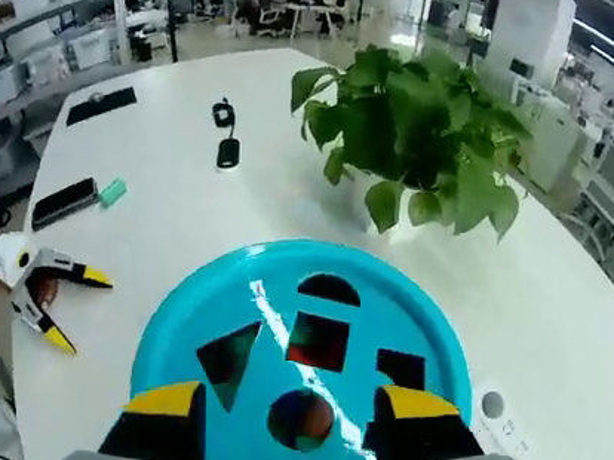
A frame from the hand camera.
Query: The black mouse at (227, 153): more than 12 inches from the lens or not? Write 1 for yes and 0 for no.
Result: 1
Query: Tell me how far into the scene the surface at (454, 288) sits, measured from the camera. In inches, please. Leave out the unit.
Result: 18.2
Query: From the camera's point of view, is the surface at (236, 31) or the surface at (101, 198) farther away?
Result: surface at (236, 31)
Query: Is distance camera to the phone at (64, 201) smaller than 40 inches? Write 1 for yes and 0 for no.
Result: 1
Query: camera to the surface at (358, 39) longer than camera to the surface at (404, 218)? Write 1 for yes and 0 for no.
Result: 1
Query: Which has more distance from the camera: the surface at (500, 218) or the surface at (224, 186)?
Result: surface at (224, 186)
Query: Roughly how far is the phone at (64, 201) from the black mouse at (227, 153) in the actual scene? In inches, please. Leave out the unit.
Result: 14.4
